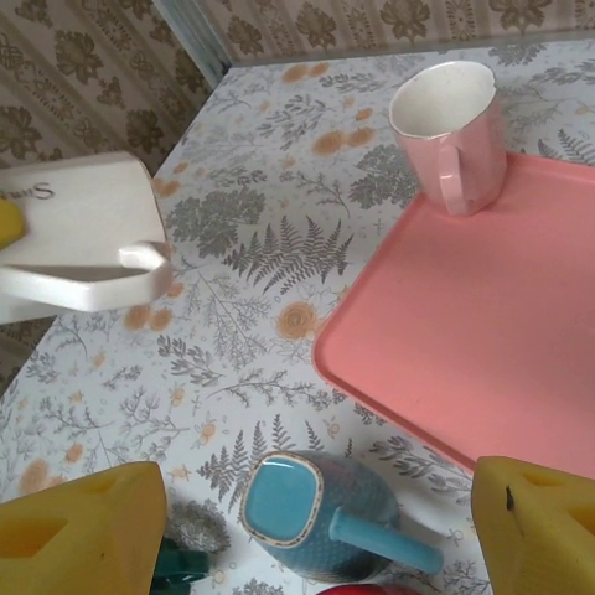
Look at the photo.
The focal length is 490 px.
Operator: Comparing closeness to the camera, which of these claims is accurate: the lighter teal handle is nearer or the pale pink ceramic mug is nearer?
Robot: The lighter teal handle is nearer
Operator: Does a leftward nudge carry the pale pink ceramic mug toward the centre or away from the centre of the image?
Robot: Toward the centre
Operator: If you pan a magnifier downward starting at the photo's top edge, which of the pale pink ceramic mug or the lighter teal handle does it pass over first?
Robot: The pale pink ceramic mug
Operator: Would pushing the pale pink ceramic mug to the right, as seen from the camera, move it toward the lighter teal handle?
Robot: No
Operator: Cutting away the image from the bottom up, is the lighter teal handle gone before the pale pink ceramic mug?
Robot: Yes
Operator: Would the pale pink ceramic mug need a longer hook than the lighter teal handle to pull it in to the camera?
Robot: Yes
